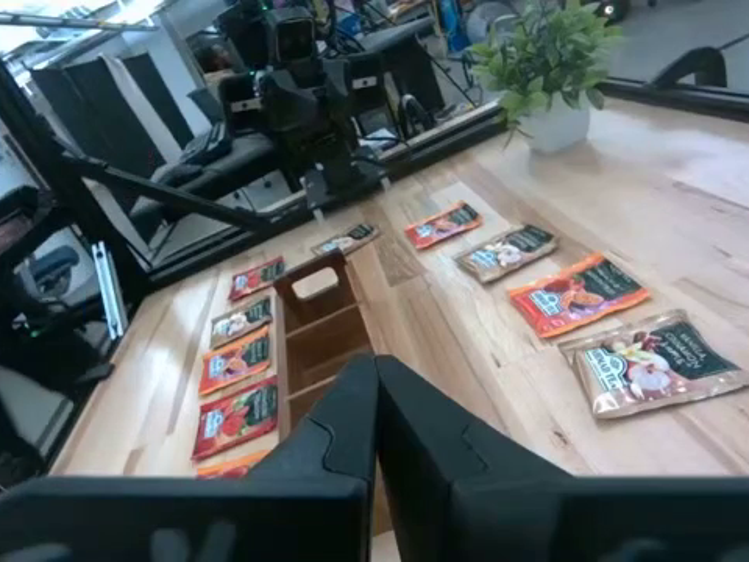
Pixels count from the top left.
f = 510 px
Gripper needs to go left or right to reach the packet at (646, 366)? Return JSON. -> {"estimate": "right"}
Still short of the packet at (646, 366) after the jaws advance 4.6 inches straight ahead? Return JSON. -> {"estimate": true}
